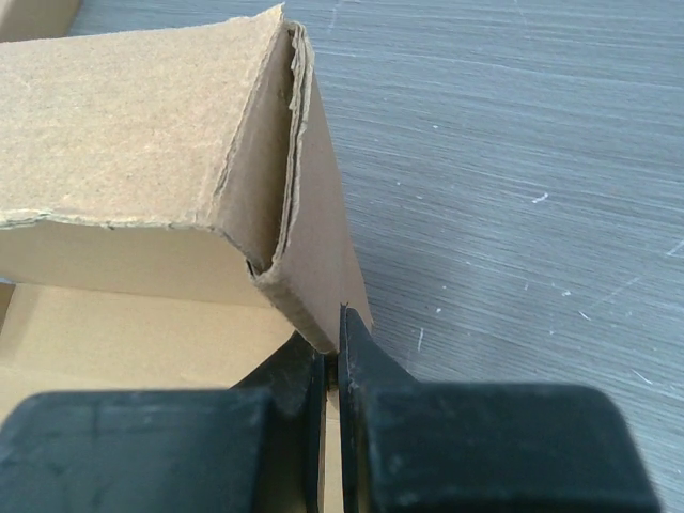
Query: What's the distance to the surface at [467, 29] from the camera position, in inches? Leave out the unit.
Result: 14.4
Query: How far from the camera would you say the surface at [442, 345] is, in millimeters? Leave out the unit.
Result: 297
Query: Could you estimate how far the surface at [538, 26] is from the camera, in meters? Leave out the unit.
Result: 0.348
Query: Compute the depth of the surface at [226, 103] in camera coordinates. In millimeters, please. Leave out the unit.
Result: 73
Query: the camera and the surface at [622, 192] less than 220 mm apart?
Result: No.
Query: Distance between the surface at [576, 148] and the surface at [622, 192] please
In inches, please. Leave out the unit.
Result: 1.8
